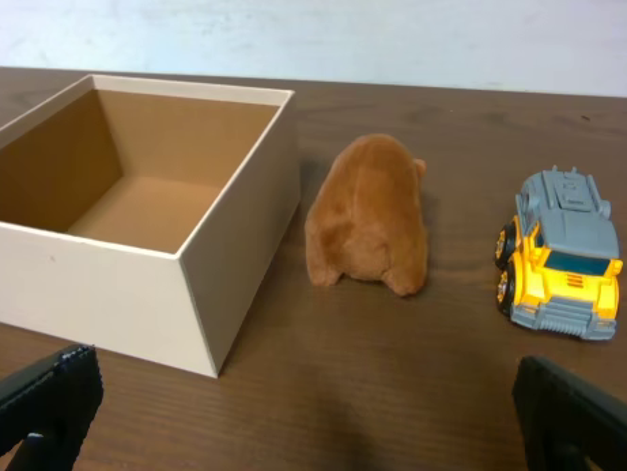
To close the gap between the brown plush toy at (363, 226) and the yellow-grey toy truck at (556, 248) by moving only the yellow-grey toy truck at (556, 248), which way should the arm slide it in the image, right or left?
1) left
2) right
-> 1)
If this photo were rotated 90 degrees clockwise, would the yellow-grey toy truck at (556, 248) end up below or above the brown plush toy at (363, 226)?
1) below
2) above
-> 1)
